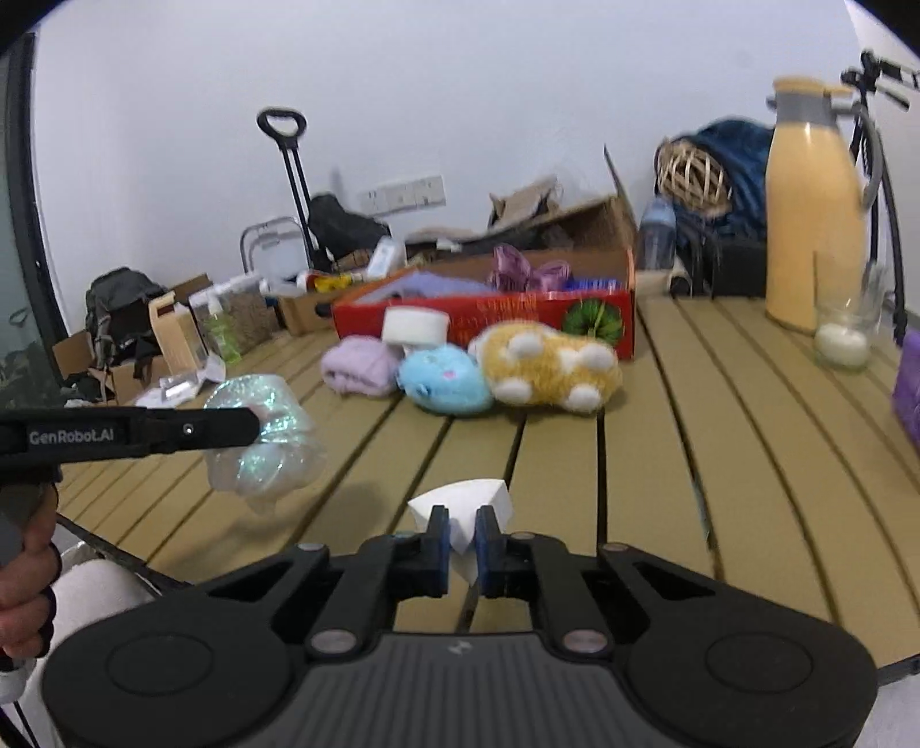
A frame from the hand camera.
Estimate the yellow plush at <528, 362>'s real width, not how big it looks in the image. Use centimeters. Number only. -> 5.6
